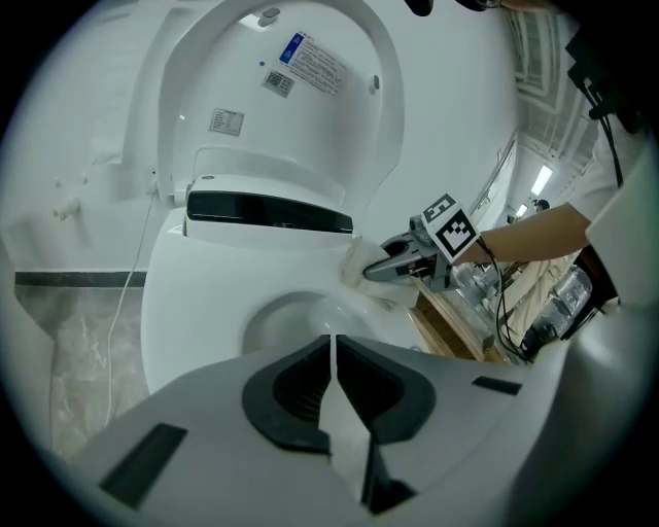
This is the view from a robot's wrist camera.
How far does the surface at column 266, row 247 lie from the point of view of this shot (mm)?
216 millimetres
Camera-to-surface at column 397, row 337 range (mm)?
237 millimetres
Estimate the camera's range to the surface at column 227, row 208. (in mm)
176 millimetres
